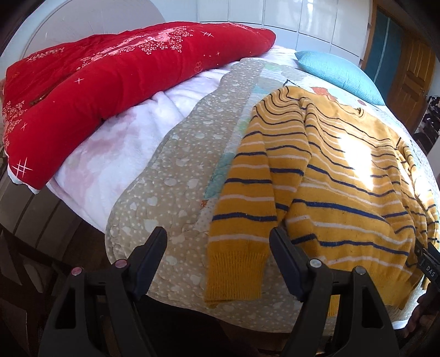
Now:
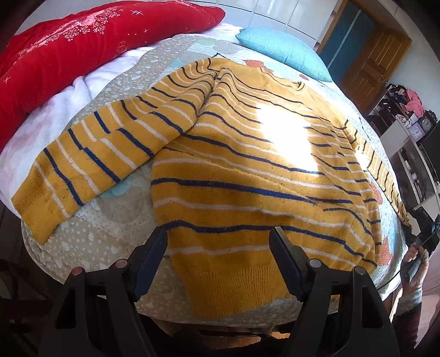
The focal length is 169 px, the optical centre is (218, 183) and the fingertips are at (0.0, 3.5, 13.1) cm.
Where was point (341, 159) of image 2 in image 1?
[402, 182]
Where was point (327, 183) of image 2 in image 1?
[394, 205]
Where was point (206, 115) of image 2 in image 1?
[311, 145]
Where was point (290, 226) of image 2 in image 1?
[372, 242]
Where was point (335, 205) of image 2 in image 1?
[400, 223]
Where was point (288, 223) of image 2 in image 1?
[371, 239]
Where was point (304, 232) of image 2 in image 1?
[380, 248]
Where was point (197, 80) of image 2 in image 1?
[286, 109]
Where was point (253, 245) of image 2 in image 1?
[352, 256]
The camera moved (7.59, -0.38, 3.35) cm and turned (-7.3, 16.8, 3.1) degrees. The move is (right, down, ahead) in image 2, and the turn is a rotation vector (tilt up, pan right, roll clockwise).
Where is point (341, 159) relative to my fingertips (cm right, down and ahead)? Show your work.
Same point in image 1: (402, 182)
Lens distortion: too large to triangulate
Depth ≈ 24.2 cm
Right of the camera ≈ 22.2 cm
Down from the camera ≈ -4.3 cm
Offset = (right, down, depth) - fingertips = (22.2, -4.3, 24.2) - (0.0, 3.5, 13.1) = (22.2, -7.8, 11.1) cm
Would closing now pinch that exact spot? no
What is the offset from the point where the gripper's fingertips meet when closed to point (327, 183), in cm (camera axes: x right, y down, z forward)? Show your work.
Same point in image 1: (394, 205)
Lens distortion: too large to triangulate
Depth ≈ 20.5 cm
Right of the camera ≈ 15.6 cm
Down from the camera ≈ 0.0 cm
Offset = (right, down, depth) - fingertips = (15.6, 0.0, 20.5) - (0.0, 3.5, 13.1) = (15.6, -3.5, 7.4) cm
Would closing now pinch that exact spot? no
